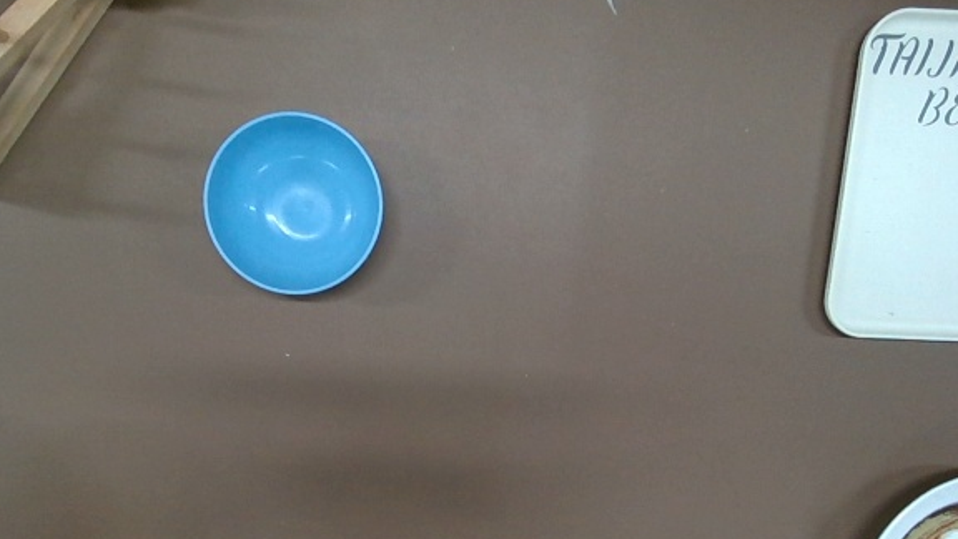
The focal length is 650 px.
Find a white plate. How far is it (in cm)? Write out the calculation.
Position in the image: (893, 268)
Endpoints: (891, 14), (891, 338)
Size in pixels = 338 - 14 = 324 px
Actual size ~ 26.6 cm
Distance from the camera = focal length * actual size / size in pixels = 650 * 26.6 / 324 = 53.4 cm
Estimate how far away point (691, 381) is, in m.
0.564
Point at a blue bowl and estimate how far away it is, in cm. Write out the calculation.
Position in the image: (295, 207)
Endpoints: (292, 112), (292, 293)
Size in pixels = 293 - 112 = 181 px
Actual size ~ 13.7 cm
Distance from the camera = focal length * actual size / size in pixels = 650 * 13.7 / 181 = 49.2 cm
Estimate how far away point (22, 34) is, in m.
0.450
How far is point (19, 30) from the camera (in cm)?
45.0
